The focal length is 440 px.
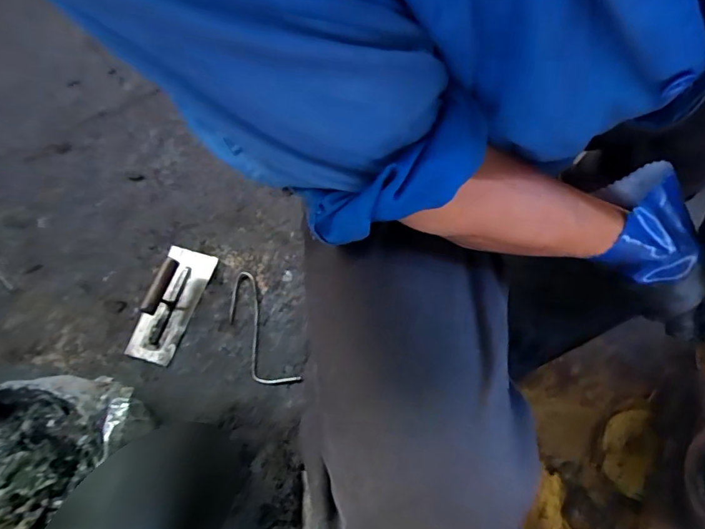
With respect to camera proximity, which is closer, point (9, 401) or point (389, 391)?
point (389, 391)

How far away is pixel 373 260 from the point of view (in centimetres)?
30.3

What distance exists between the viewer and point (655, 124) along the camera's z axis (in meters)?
0.309

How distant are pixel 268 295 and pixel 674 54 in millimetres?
669

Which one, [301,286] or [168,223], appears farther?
[168,223]

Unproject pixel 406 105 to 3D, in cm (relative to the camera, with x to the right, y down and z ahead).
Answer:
(2.9, -8.4, 23.0)

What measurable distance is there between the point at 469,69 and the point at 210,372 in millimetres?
660

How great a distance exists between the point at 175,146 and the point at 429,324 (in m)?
0.841

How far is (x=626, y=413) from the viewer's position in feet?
2.116

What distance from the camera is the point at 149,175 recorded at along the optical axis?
95.8 centimetres

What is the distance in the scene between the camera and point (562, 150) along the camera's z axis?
0.307 meters

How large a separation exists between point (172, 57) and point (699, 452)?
691 mm

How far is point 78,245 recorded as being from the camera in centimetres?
88.8

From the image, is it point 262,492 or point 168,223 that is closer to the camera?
point 262,492

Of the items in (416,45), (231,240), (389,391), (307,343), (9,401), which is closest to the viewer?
(416,45)

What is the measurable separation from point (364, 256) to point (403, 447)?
0.129 metres

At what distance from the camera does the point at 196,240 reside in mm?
857

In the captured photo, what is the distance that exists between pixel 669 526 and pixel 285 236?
719 millimetres

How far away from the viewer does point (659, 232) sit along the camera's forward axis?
378mm

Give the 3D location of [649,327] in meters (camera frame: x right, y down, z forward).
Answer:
(0.485, 0.103, 0.673)

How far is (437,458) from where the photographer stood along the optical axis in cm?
22.4

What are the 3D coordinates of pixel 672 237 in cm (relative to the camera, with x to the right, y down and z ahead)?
(29.5, -2.5, 37.9)

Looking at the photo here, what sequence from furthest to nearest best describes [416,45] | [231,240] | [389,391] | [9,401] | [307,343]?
[231,240] > [307,343] > [9,401] > [389,391] > [416,45]
